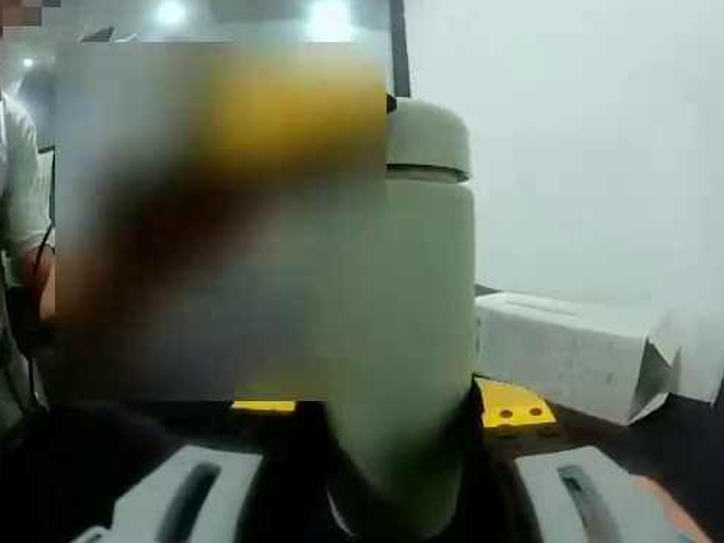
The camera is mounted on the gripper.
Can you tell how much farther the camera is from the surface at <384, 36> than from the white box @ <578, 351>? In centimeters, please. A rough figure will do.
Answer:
~81 cm.
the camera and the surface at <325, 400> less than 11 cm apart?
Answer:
Yes.
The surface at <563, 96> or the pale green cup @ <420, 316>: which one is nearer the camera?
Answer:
The pale green cup @ <420, 316>.
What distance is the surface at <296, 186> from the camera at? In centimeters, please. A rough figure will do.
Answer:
~7 cm.
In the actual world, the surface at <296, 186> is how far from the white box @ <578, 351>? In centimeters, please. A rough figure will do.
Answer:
~20 cm.
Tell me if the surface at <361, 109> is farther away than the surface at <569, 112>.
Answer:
No.
